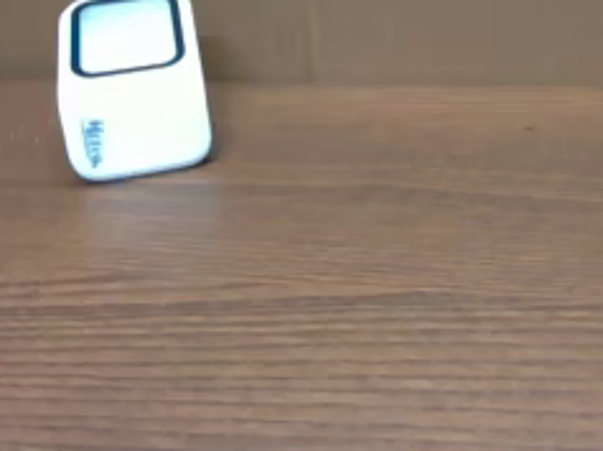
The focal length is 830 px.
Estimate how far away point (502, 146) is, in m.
0.550
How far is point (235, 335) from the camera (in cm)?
39.1
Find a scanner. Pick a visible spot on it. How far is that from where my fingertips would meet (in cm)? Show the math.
Where the fingertips would meet: at (400, 406), depth ≈ 9.5 cm
Scanner: at (133, 82), depth ≈ 52.0 cm
Ahead = object depth - fingertip depth = 52.0 - 9.5 = 42.5 cm
Right of the fingertips ≈ -16.9 cm
Down from the fingertips ≈ -4.8 cm
Total distance = √(ahead² + right² + down²) = √(42.5² + (-16.9)² + (-4.8)²) = 46.0 cm
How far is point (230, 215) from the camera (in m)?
0.489
